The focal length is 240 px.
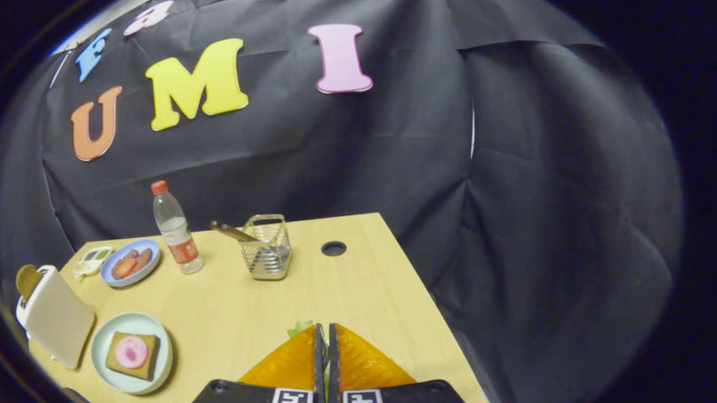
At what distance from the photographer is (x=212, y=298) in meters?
0.347

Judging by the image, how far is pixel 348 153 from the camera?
0.754 metres

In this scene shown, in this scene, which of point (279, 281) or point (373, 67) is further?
point (373, 67)

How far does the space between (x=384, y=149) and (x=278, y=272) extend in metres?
0.561

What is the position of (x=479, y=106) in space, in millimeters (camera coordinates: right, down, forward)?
(405, -368, 643)

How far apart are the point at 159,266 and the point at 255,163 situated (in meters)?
0.458

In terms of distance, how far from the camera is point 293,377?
0.226 feet

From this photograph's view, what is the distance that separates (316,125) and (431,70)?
0.455 meters

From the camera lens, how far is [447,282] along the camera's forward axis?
950 mm

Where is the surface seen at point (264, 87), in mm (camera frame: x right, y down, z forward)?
(-271, -413, 607)

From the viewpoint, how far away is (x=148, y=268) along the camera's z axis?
14.71 inches

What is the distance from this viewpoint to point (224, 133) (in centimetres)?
62.9

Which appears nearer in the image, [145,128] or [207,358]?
[207,358]

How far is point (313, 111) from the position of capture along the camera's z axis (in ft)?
2.198

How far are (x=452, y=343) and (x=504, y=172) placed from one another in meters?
0.577

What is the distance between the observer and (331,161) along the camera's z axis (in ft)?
2.461

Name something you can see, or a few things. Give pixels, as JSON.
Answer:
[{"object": "plate", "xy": [108, 377]}]

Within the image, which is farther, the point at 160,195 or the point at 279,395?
the point at 160,195
